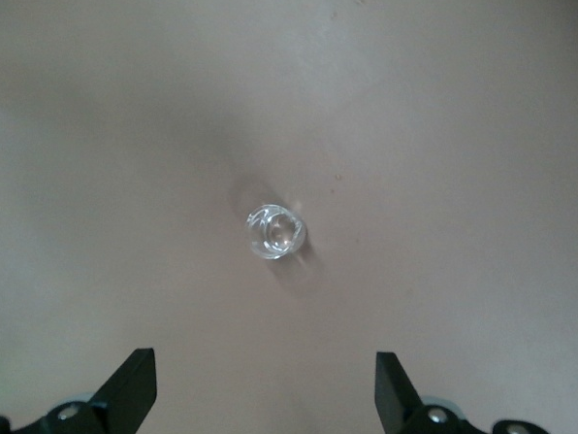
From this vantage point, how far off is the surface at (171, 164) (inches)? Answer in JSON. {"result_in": 16.6}
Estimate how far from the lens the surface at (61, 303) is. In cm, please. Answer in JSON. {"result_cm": 45.1}
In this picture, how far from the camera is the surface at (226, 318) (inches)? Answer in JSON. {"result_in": 15.7}
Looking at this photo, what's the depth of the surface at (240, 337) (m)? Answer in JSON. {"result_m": 0.394}
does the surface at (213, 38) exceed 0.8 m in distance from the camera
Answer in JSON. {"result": false}
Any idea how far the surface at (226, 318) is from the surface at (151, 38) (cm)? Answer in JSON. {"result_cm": 32.9}
